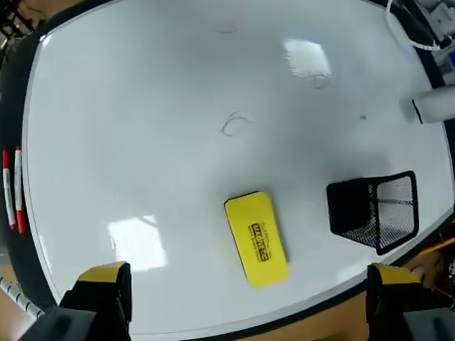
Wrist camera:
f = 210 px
> Find the true width of the yellow eraser at pixel [249, 212]. (Unit: meters) Reply in plain English.
About 0.049 m across.
> Range to the yellow eraser at pixel [249, 212] (meters)? Reply in plain English.
It's roughly 0.225 m from the lens.
